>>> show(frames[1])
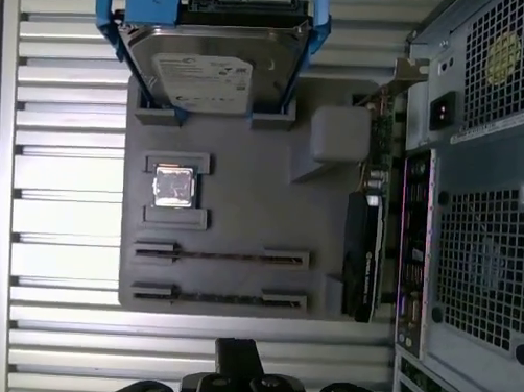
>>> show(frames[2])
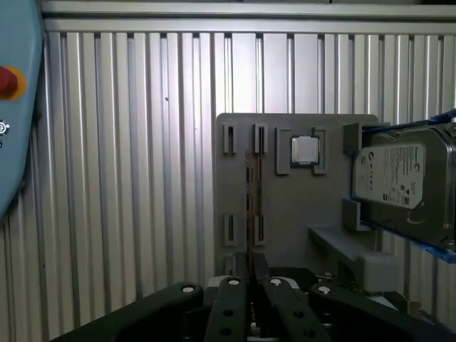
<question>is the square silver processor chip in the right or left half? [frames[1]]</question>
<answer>left</answer>
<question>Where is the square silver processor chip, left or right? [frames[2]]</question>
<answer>right</answer>
